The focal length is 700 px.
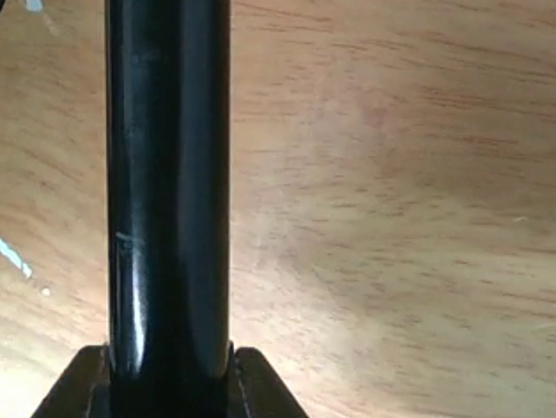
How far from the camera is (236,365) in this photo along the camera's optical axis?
0.09 metres

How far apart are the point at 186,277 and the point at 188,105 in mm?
20

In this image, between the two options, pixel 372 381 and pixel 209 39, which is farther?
pixel 372 381

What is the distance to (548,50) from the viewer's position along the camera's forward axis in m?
0.10

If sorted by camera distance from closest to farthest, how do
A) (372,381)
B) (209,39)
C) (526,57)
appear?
(209,39) → (526,57) → (372,381)

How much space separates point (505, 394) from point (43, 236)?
0.09m

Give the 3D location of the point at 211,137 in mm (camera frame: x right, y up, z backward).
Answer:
(-7, 8, -78)

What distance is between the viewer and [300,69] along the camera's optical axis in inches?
4.44

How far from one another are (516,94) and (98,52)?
2.83 inches

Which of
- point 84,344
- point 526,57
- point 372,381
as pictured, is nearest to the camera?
point 526,57

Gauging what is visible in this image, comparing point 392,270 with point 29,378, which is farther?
point 29,378

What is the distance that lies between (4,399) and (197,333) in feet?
0.32

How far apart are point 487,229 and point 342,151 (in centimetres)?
2.4

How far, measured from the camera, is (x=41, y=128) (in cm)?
13.6

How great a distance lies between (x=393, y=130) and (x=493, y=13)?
0.071 feet

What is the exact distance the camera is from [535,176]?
10.4 cm

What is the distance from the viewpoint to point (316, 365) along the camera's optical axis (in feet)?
0.41

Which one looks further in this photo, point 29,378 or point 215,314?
point 29,378

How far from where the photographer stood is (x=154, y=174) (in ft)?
0.25

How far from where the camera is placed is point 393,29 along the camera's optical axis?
0.11 meters

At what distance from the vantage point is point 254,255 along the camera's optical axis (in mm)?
124

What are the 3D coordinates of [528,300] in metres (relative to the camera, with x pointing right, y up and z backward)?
(0.036, -0.013, -0.109)

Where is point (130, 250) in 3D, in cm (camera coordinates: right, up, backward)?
(-1.7, -0.5, -7.9)
